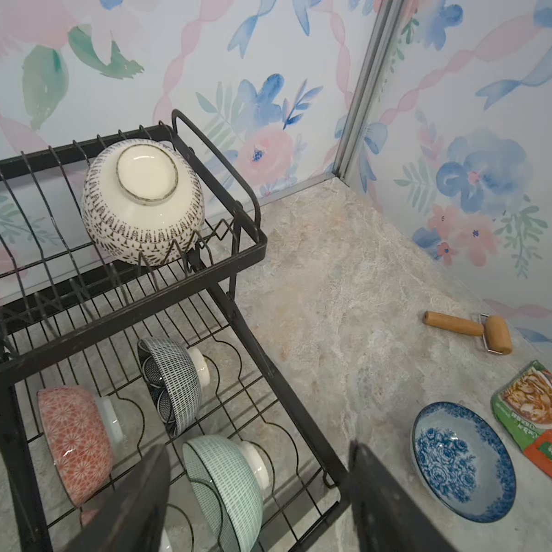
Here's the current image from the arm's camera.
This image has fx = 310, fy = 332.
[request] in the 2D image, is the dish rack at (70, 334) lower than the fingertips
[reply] Nope
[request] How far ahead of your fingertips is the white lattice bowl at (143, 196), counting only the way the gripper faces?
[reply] 0.193 meters
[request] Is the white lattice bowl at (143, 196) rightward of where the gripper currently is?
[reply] Nope
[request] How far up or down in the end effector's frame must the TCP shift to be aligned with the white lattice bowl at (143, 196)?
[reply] Up: 0.032 meters
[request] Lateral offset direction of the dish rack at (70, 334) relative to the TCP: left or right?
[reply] Left
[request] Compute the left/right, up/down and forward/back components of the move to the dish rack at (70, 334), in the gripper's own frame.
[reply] Left: 0.122 meters / down: 0.029 meters / forward: 0.099 meters
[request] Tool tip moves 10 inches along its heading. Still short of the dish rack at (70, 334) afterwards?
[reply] Nope
